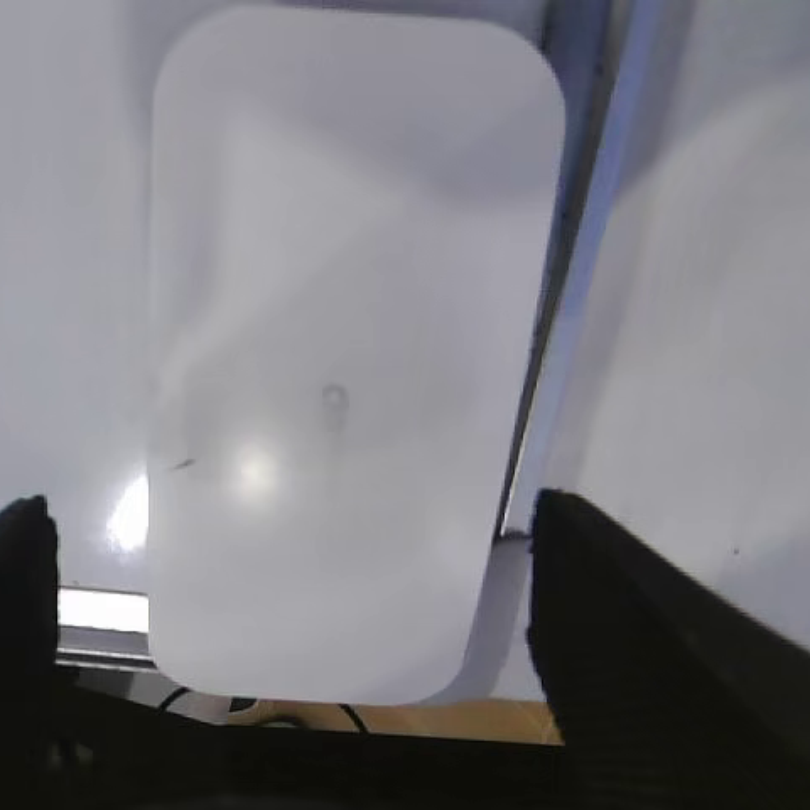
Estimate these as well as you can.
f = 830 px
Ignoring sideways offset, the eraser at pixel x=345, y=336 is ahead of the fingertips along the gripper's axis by 2.4 cm.
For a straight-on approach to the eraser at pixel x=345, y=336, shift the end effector 0.9 cm right and 2.4 cm up.
